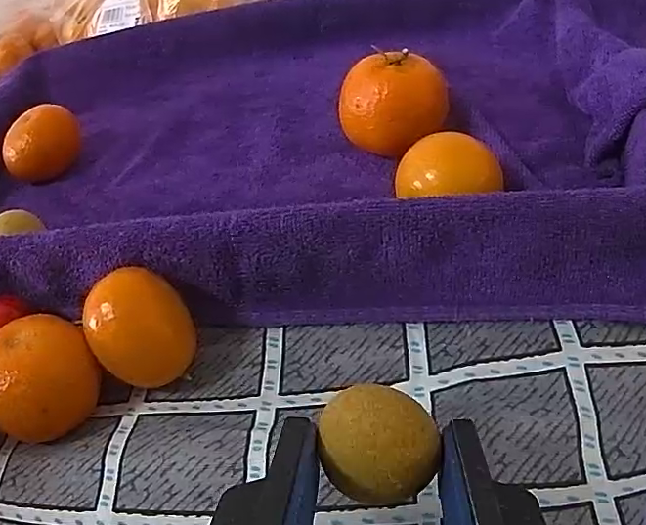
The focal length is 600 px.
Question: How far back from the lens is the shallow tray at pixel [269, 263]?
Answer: 0.166 meters

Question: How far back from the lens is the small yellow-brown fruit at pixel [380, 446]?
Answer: 0.106 meters

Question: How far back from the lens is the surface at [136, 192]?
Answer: 0.249 meters

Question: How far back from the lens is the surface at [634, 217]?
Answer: 0.142 meters

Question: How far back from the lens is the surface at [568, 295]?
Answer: 0.154 meters

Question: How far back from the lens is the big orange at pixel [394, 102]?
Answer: 0.213 meters

